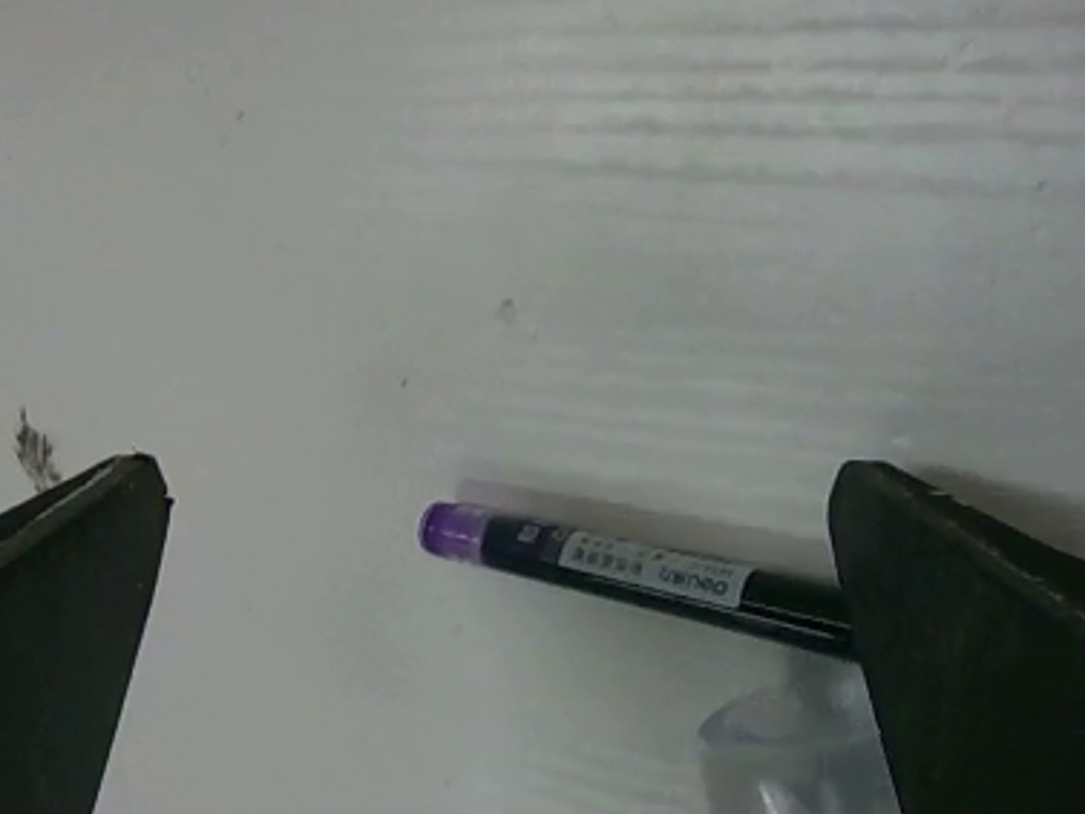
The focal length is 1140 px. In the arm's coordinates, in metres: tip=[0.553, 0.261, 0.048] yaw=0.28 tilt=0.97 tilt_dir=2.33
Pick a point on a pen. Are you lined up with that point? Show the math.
Pen: pixel (735, 596)
Spot straight below the gripper: (616, 453)
Error right in the picture ≈ 0.022 m
Error up in the picture ≈ -0.018 m
Picture right, in the arm's axes = (cos(yaw), sin(yaw)) = (cos(0.28), sin(0.28)) = (0.961, 0.276)
Picture up, in the arm's axes = (-sin(yaw), cos(yaw)) = (-0.276, 0.961)
Move = error right × picture right + error up × picture up = 0.022 × (0.961, 0.276) + (-0.018) × (-0.276, 0.961) = (0.026, -0.011) m
Goal = tip + move = (0.553, 0.261) + (0.026, -0.011) = (0.579, 0.250) m
Distance to move = √(0.026² + (-0.011)²) = 0.028 m
Lined up (within 0.02 m)? 0.028 ≥ 0.02, so no
